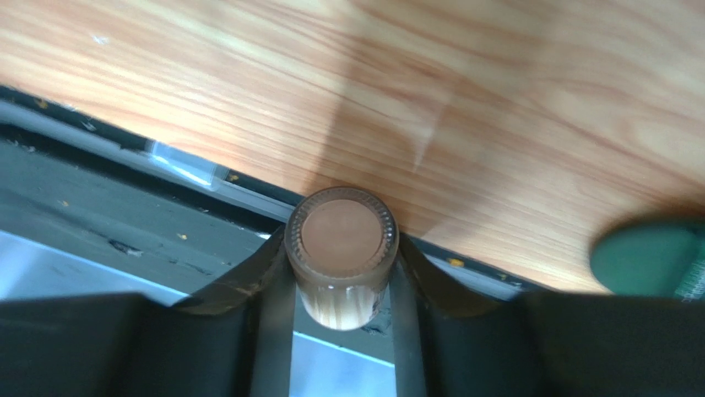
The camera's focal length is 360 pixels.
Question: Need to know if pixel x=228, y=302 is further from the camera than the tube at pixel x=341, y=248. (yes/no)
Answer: no

